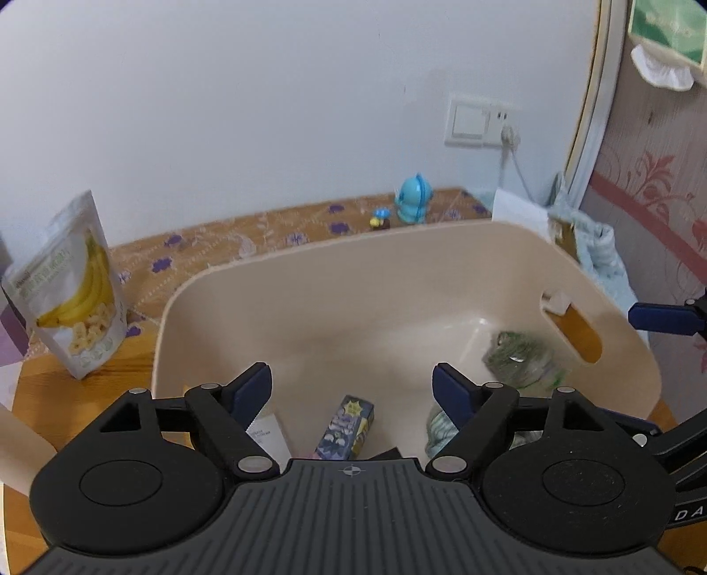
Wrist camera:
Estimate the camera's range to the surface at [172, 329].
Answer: about 6.8 in
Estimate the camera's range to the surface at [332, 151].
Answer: about 18.2 in
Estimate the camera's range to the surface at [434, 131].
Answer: about 19.4 in
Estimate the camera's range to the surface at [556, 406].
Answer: about 3.1 in
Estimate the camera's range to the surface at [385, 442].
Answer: about 9.4 in
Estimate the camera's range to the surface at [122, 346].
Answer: about 11.4 in
